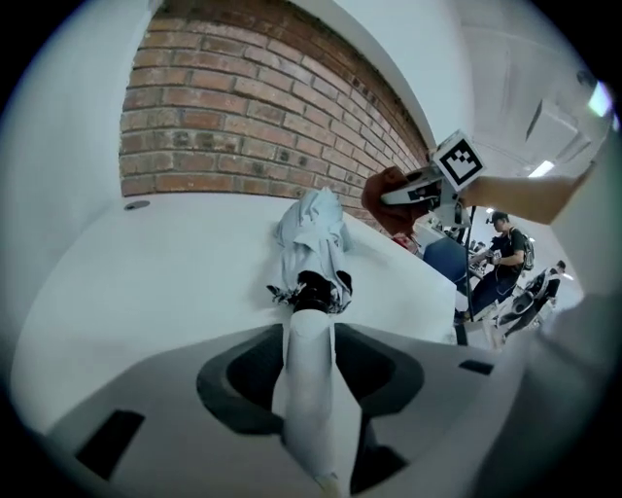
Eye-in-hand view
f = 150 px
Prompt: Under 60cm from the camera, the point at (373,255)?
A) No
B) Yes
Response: B)

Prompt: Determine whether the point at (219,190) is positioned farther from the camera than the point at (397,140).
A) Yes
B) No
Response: B)

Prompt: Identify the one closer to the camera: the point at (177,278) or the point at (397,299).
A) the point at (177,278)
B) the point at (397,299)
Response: A)

